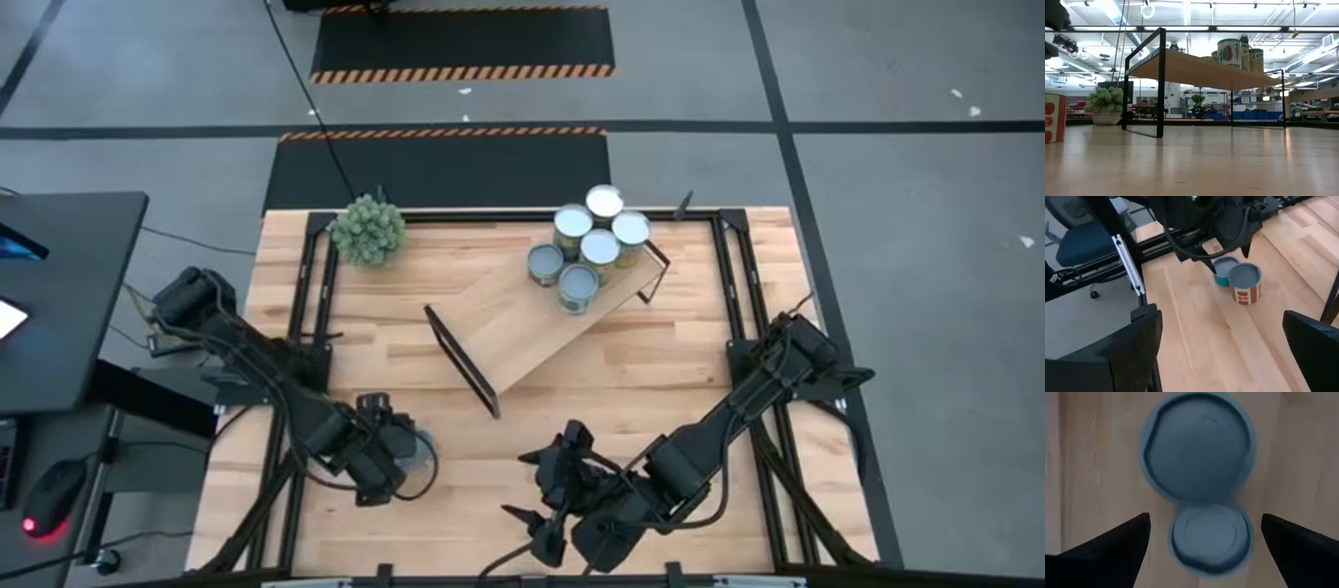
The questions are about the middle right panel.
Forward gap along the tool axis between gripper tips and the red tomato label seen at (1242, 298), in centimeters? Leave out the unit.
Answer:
25.5
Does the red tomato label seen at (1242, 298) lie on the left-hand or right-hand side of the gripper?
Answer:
right
